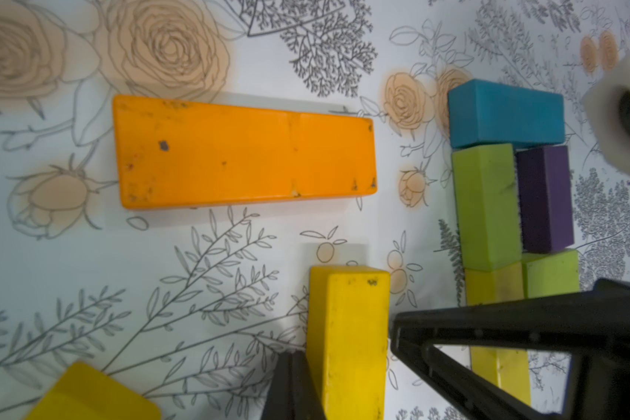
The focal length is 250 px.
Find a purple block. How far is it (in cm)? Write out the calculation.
Position in the image: (542, 163)
Opposite edges: (541, 146), (549, 252)
Size in pixels = √((549 − 541)² + (252 − 146)²) = 106 px
Physical size ≈ 6.0 cm
Distance from the camera = focal length × physical size / size in pixels = 250 × 6.0 / 106 = 14.2 cm
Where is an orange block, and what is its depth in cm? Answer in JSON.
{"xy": [199, 155], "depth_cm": 7.4}
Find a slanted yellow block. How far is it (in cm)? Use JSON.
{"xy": [500, 365], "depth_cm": 13.1}
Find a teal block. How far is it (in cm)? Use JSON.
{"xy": [498, 113], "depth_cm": 13.0}
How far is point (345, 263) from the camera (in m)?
0.110
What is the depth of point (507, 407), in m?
0.089
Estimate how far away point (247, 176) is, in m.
0.079
